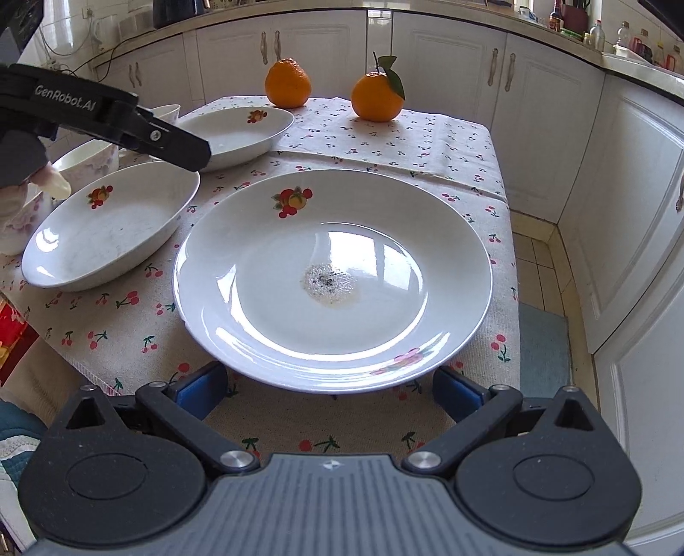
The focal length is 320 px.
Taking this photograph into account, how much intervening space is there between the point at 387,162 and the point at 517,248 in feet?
3.317

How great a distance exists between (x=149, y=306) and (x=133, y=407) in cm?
12.7

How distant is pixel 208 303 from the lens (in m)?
0.166

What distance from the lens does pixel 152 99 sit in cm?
124.4

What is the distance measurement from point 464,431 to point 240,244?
0.610ft

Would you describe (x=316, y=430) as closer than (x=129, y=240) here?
Yes

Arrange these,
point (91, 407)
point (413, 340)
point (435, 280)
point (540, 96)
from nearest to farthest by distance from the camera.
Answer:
point (91, 407)
point (413, 340)
point (435, 280)
point (540, 96)

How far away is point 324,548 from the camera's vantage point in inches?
1.39

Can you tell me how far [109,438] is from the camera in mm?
53

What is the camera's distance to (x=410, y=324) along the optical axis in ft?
0.560

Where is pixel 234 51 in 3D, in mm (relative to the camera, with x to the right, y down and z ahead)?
(-403, -997, 985)

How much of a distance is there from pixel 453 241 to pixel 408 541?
0.186m

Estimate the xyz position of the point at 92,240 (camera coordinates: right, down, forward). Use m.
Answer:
(-0.222, -0.050, 0.231)

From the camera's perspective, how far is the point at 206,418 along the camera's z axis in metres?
0.137

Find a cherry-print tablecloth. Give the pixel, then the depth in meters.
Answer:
(385, 141), 0.378 meters

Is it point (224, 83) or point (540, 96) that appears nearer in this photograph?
point (540, 96)

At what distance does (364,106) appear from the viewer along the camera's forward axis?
16.49 inches

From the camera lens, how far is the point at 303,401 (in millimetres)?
145

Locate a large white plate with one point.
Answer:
(334, 278)
